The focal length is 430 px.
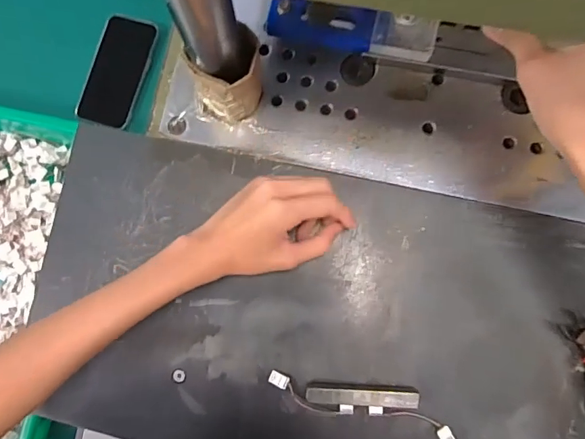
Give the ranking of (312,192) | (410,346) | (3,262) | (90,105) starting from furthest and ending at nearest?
(90,105) > (3,262) > (410,346) > (312,192)

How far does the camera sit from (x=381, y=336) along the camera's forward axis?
41.7cm

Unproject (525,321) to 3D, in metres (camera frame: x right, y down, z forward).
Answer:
(0.211, 0.094, 0.420)

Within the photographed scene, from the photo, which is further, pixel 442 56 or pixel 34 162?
pixel 34 162

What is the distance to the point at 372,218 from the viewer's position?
1.402 feet

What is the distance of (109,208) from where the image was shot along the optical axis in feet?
1.417

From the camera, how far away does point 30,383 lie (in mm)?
311

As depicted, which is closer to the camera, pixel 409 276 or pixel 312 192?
pixel 312 192

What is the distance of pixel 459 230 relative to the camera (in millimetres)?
429

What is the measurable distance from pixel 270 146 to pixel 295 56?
3.85 inches

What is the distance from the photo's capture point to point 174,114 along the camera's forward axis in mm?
446

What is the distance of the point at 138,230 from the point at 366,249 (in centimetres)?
22.7

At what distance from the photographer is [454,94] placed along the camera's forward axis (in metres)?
0.443

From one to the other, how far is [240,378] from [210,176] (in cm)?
20.1

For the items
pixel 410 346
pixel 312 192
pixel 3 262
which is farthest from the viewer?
pixel 3 262

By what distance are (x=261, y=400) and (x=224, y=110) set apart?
0.917 ft

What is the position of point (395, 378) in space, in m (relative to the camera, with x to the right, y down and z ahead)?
(0.093, 0.147, 0.410)

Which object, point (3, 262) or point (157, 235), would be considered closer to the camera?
point (157, 235)

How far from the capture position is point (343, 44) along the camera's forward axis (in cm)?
43.6

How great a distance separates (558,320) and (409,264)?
136 millimetres

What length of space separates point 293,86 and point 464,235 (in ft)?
0.722

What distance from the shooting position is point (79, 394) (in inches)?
15.80

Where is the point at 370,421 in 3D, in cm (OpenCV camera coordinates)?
(7.0, 18.5, 40.4)
